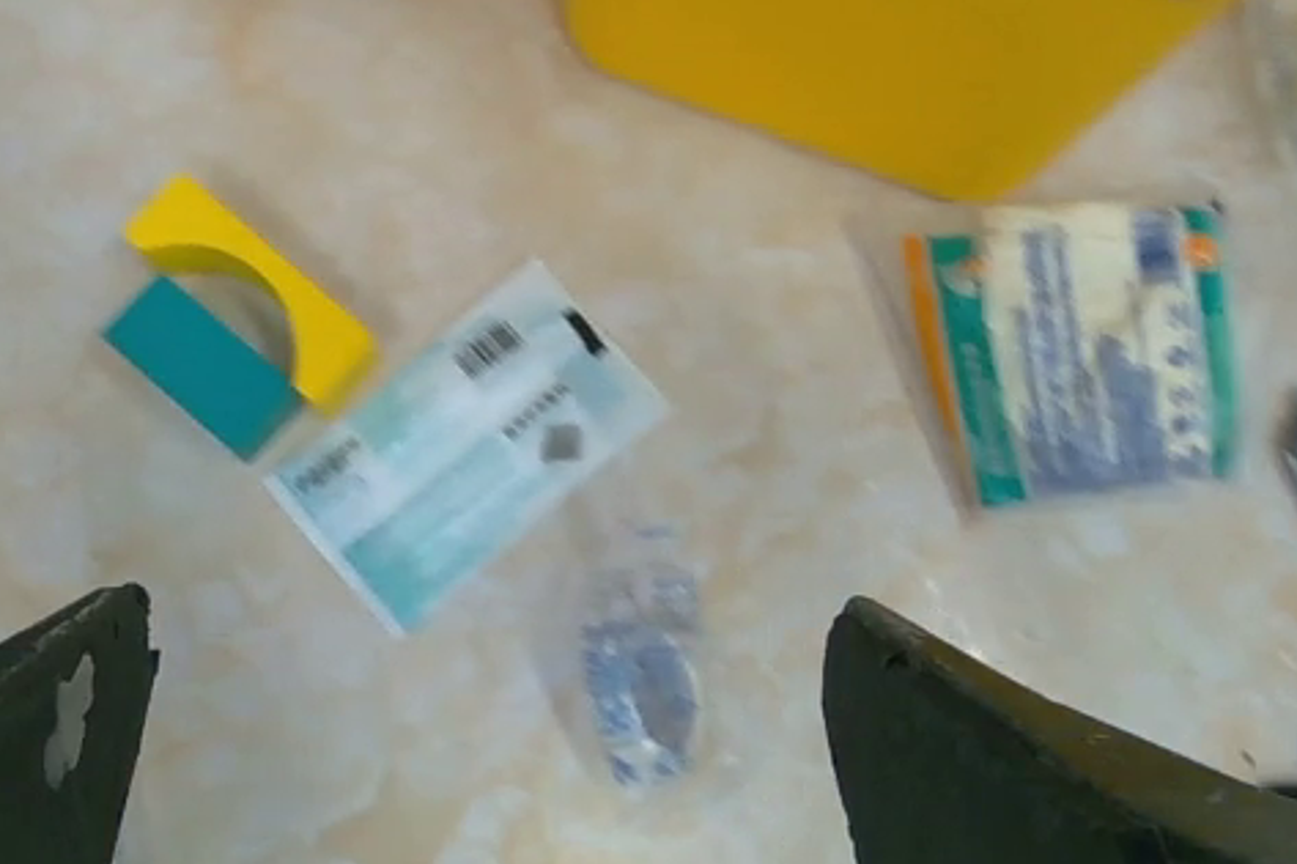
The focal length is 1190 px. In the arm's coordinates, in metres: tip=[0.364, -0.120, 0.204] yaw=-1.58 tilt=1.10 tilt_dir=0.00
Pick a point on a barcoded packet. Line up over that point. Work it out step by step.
Barcoded packet: at (467, 442)
Going straight down, the gripper lands at: (493, 697)
Offset right in the image ~ -0.007 m
Offset up in the image ~ 0.071 m
Image right, in the arm's axes = (cos(yaw), sin(yaw)) = (cos(-1.58), sin(-1.58)) = (-0.009, -1.000)
Image up, in the arm's axes = (-sin(yaw), cos(yaw)) = (1.000, -0.009)
Move = offset right * image right + offset up * image up = -0.007 * (-0.009, -1.000) + 0.071 * (1.000, -0.009) = (0.071, 0.006) m
Target = tip + move = (0.364, -0.120) + (0.071, 0.006) = (0.435, -0.114) m
Length of the move = sqrt(0.071**2 + 0.006**2) = 0.071 m
Already lined up (within 0.02 m)? 0.071 >= 0.02, so no
